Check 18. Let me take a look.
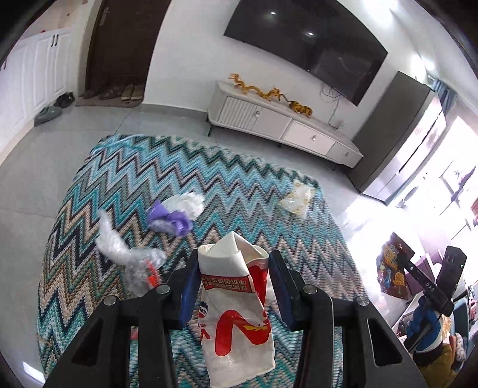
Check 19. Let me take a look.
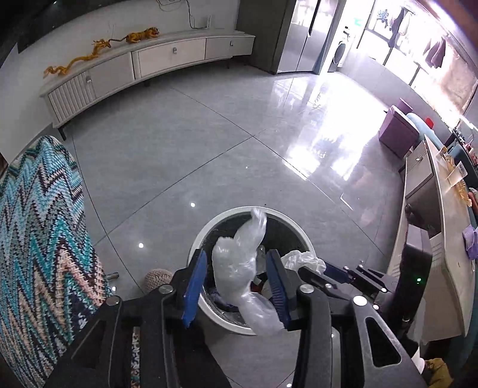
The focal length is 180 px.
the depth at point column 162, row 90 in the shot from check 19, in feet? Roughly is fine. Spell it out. Three feet.
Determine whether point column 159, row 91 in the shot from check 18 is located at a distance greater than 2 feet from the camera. Yep.
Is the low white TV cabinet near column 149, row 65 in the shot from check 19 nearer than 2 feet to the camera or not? Nope.
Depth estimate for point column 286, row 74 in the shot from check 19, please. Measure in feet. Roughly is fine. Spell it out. Five feet.
